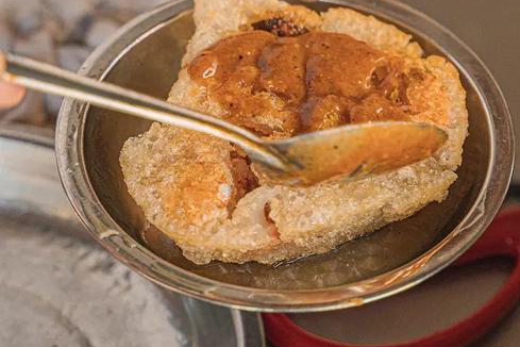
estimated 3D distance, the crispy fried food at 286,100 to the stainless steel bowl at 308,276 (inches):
2.2
